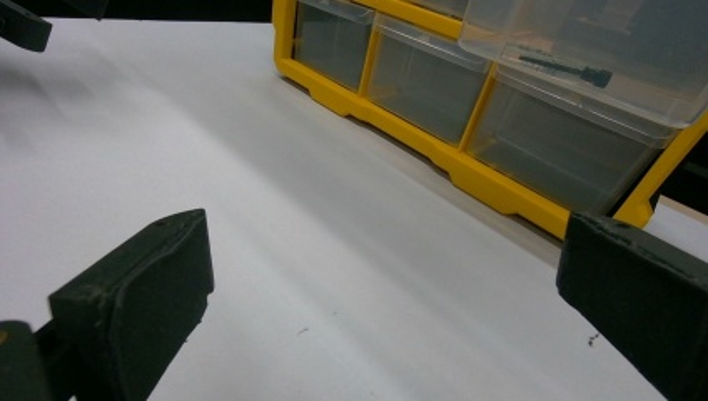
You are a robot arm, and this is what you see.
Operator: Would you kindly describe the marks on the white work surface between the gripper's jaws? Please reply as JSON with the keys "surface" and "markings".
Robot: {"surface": "white tabletop", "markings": "a few small dark specks or scuffs"}
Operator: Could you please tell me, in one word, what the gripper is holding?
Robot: Nothing
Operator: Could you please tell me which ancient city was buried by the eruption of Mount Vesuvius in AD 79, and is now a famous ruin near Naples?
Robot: Pompeii
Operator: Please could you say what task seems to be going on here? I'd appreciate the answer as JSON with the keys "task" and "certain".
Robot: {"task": "possibly picking a part from, or putting one into, a storage drawer", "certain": false}
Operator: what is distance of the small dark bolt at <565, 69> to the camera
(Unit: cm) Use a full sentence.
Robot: Measured from the camera, the small dark bolt at <565, 69> is 18.9 cm away.
